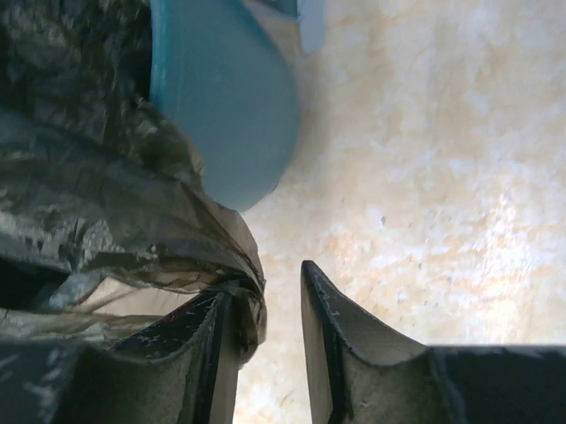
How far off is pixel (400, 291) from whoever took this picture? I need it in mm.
380
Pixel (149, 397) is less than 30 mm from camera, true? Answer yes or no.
No
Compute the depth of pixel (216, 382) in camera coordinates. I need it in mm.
77
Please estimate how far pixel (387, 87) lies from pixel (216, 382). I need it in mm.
344
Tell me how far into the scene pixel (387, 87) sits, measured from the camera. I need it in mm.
363
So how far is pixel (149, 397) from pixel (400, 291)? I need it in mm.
363
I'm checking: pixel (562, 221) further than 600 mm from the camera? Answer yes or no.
No
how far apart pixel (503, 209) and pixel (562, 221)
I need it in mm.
48
